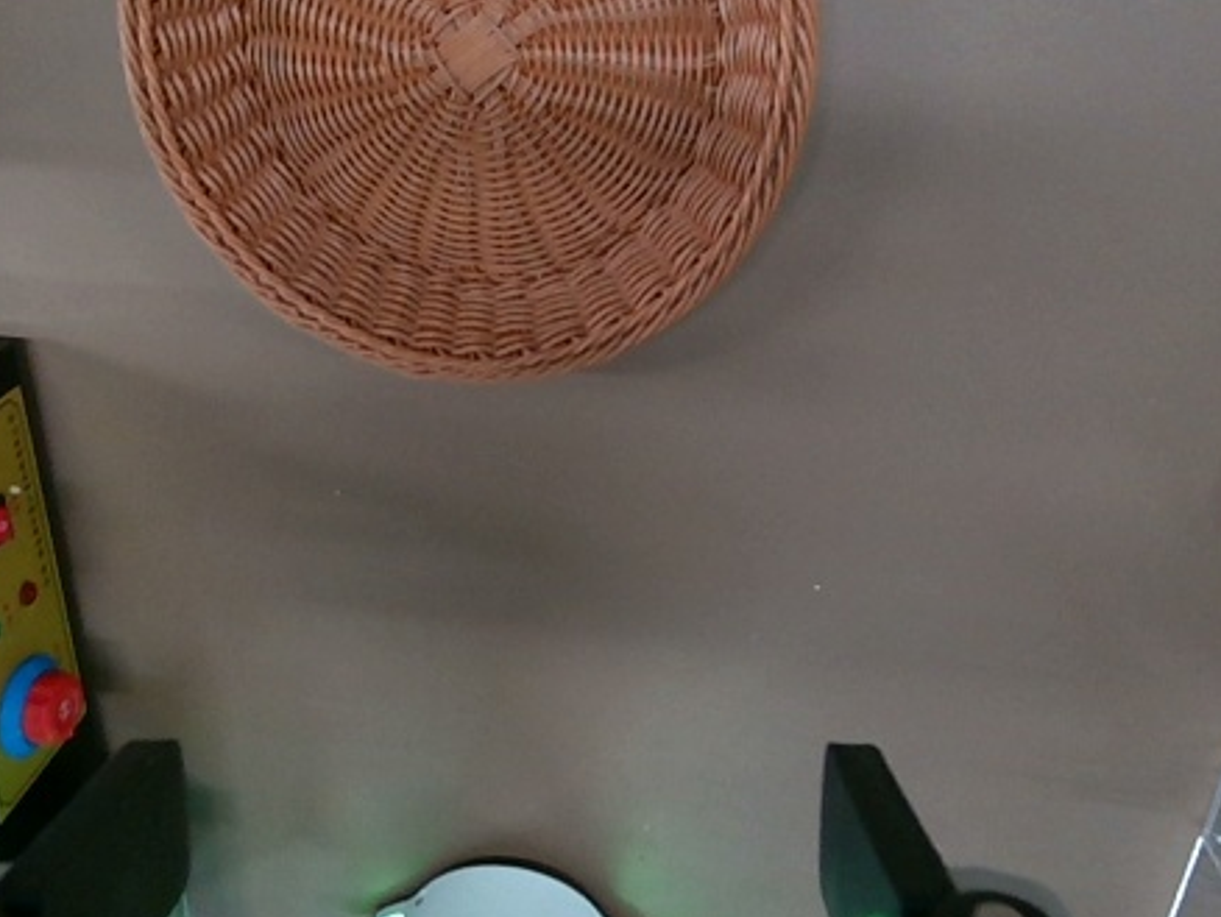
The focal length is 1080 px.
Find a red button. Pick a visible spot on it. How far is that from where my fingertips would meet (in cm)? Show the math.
Where the fingertips would meet: at (512, 759), depth ≈ 16.3 cm
Red button: at (57, 703), depth ≈ 61.2 cm
Ahead = object depth − fingertip depth = 61.2 − 16.3 = 44.9 cm
Right of the fingertips ≈ -29.3 cm
Down from the fingertips ≈ 11.3 cm
Total distance = √(ahead² + right² + down²) = √(44.9² + (-29.3)² + 11.3²) = 54.8 cm
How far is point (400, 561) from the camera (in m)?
0.63
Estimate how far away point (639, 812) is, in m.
0.69
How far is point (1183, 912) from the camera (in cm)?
68.0
